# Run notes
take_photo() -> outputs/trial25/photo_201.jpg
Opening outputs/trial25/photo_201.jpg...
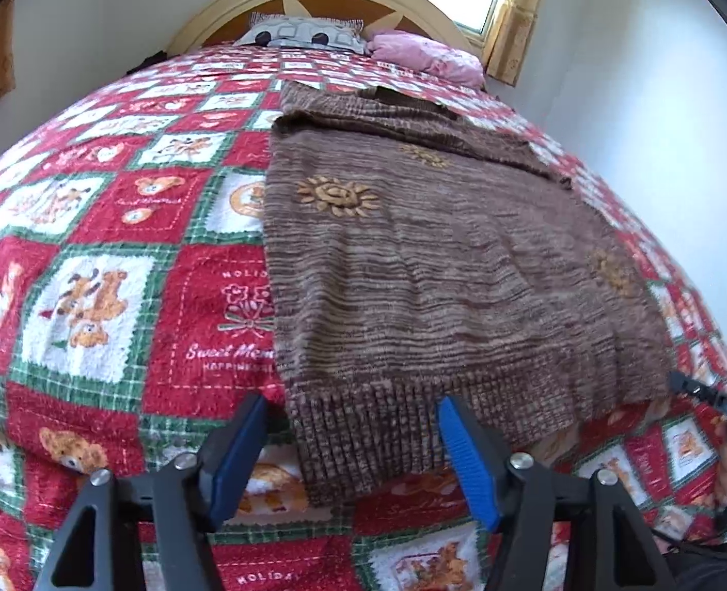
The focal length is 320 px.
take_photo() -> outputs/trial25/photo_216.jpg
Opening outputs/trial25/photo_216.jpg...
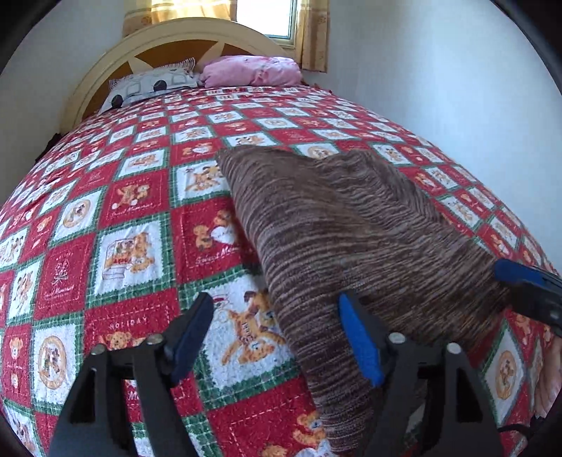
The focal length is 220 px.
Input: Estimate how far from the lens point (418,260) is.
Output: about 14.3 cm
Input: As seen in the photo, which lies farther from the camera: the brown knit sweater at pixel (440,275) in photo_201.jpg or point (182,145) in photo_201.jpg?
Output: point (182,145) in photo_201.jpg
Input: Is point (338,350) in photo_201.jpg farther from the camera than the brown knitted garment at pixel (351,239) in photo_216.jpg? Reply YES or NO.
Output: NO
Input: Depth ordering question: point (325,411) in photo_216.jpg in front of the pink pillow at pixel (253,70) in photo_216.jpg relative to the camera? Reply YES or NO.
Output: YES
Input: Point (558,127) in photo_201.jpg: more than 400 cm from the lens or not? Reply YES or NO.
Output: NO
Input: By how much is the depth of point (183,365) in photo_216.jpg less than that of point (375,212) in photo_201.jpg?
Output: 13.9 cm
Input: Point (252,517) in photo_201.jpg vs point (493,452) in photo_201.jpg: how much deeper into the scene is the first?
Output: about 4.1 cm
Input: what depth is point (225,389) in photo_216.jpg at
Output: about 10.9 cm
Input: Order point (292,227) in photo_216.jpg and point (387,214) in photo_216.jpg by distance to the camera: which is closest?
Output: point (292,227) in photo_216.jpg
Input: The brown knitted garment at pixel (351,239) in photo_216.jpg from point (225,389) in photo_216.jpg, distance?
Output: about 13.3 cm
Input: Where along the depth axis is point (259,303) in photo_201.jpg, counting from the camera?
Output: about 14.0 cm
